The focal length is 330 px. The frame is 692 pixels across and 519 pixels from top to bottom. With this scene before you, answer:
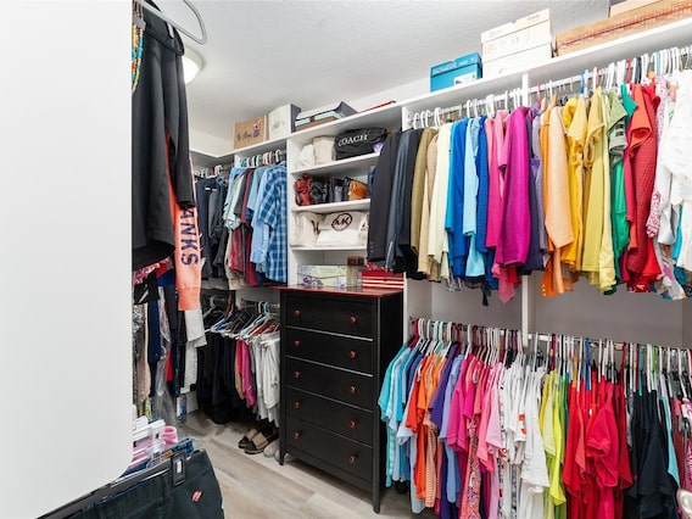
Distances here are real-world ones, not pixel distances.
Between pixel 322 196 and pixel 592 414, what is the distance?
1.96 m

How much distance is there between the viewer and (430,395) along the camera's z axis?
5.14 ft

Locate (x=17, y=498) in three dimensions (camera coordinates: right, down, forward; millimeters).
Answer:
(-345, 253, 361)

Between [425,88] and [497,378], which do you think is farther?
[425,88]

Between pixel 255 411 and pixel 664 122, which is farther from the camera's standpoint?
pixel 255 411

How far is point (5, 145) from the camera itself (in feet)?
1.15

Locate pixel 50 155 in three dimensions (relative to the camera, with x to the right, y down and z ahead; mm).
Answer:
(-336, -119, 388)

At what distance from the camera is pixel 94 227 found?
0.43 m

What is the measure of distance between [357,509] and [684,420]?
5.07 ft

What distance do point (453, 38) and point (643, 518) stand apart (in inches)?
92.5

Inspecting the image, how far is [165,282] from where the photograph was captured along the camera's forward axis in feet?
3.56

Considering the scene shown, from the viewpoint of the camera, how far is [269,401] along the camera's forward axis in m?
2.25

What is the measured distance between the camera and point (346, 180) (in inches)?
89.7

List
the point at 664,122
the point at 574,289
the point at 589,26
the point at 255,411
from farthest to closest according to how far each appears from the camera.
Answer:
1. the point at 255,411
2. the point at 574,289
3. the point at 589,26
4. the point at 664,122

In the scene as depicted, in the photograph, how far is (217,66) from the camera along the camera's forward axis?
83.6 inches

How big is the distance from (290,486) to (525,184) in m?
2.09

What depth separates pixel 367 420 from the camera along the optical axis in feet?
5.86

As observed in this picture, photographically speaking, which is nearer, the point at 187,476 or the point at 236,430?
the point at 187,476

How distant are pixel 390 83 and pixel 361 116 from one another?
0.54m

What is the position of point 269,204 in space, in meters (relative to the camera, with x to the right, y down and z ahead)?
(-0.53, -0.39, 2.30)

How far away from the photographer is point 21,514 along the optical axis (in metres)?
0.37

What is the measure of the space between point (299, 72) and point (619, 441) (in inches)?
101

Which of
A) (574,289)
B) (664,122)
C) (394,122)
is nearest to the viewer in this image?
(664,122)
